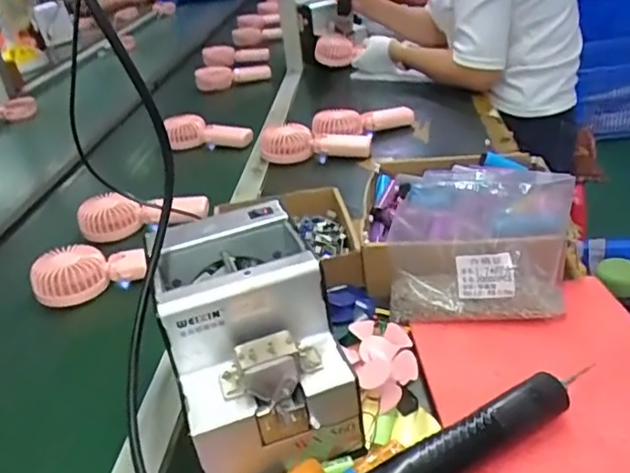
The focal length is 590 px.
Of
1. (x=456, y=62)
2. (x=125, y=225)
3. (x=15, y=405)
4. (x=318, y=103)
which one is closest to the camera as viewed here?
(x=15, y=405)

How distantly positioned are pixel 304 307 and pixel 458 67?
795 millimetres

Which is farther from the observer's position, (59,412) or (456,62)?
(456,62)

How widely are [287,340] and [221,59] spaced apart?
1240 millimetres

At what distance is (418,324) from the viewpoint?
560 mm

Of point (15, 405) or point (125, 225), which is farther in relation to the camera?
point (125, 225)

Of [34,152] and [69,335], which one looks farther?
[34,152]

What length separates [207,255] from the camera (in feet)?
1.64

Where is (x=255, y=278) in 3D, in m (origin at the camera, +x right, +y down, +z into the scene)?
(-0.044, 0.031, 0.430)

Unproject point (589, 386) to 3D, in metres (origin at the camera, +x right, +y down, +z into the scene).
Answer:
(0.212, 0.116, 0.455)

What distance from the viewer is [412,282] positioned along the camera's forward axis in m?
0.56

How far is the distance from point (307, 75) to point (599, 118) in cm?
111.2

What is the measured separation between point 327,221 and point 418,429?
316mm

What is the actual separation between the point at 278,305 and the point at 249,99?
1.02m

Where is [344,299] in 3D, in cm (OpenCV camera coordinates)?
(3.1, 6.5, 60.9)

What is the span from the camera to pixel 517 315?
0.54m

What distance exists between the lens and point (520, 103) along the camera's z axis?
3.594 ft

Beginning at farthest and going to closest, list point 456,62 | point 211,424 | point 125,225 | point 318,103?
point 318,103
point 456,62
point 125,225
point 211,424

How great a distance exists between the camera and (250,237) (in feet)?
1.66

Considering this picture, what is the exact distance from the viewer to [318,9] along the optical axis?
137.4 cm

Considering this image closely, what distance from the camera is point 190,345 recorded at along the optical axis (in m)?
0.44

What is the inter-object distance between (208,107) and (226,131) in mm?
358

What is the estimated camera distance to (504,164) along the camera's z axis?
2.361 ft
